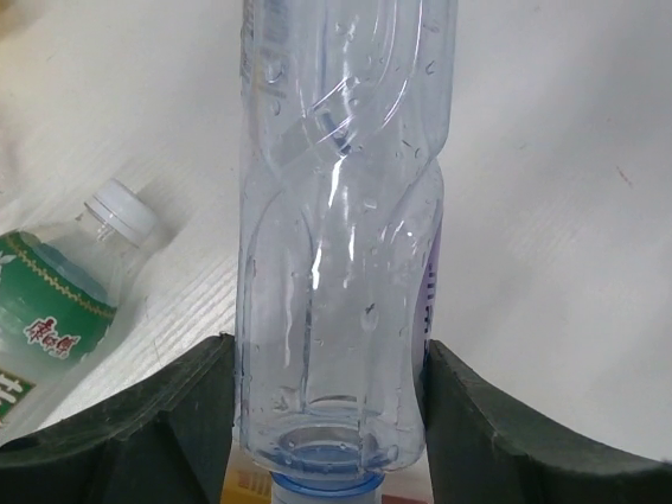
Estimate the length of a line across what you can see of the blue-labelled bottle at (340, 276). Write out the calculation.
Actual span ≈ 4.8 cm
Opposite edges: (238, 273), (434, 279)
Span in the image = √((434 − 238)² + (279 − 273)²) = 196 px
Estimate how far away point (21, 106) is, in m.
0.265
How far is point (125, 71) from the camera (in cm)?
27.3
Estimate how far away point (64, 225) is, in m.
0.223
